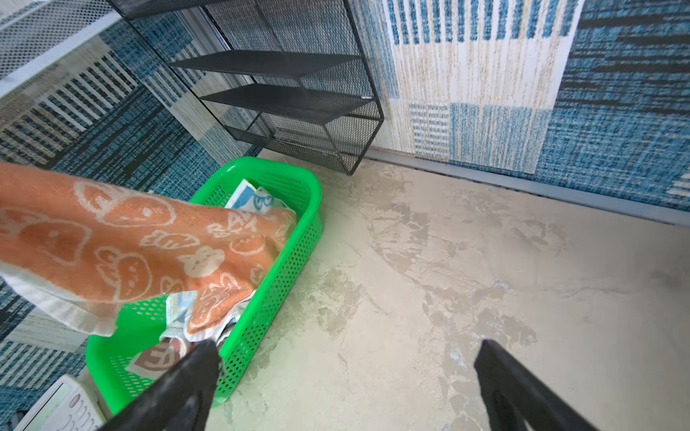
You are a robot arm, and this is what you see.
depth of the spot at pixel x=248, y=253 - 384 mm.
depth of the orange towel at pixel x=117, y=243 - 266 mm.
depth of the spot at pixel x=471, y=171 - 462 mm.
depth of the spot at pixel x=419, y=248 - 409 mm.
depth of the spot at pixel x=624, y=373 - 268 mm.
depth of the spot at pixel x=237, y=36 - 522 mm.
